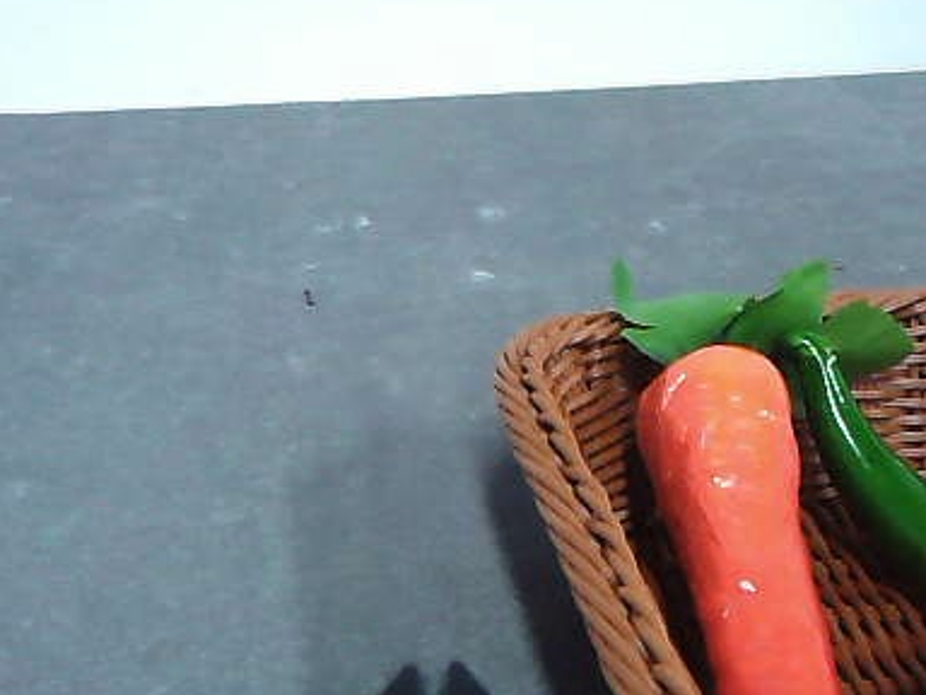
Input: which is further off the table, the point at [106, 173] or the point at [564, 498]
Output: point at [564, 498]
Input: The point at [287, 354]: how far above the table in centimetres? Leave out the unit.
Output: 0.0
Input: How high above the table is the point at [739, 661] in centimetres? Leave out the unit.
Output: 4.1
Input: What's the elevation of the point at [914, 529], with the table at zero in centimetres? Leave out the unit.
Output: 3.5
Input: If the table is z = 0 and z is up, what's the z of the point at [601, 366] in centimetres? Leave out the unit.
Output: 5.6
